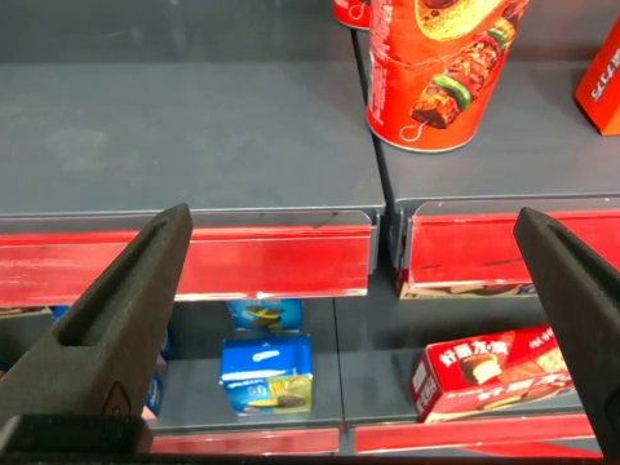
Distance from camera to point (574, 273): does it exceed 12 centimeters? No
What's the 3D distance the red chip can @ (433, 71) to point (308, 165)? Roughly 7.8 centimeters
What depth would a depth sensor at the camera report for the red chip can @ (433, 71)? Roughly 19.7 centimeters
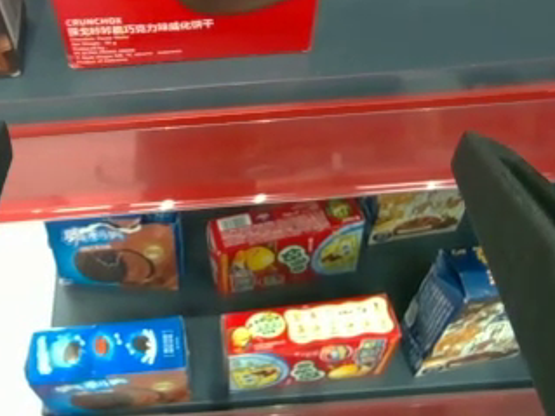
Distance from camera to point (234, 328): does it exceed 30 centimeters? Yes
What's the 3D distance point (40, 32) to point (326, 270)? Roughly 41.6 centimeters
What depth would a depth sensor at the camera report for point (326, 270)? Roughly 58.3 centimeters
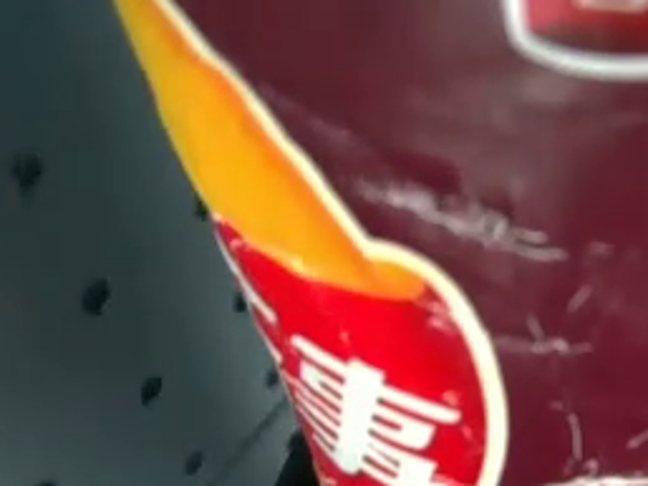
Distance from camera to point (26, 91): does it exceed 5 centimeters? Yes
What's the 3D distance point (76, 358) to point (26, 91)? Roughly 4.2 centimeters
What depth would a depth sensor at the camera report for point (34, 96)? Roughly 11.1 centimeters
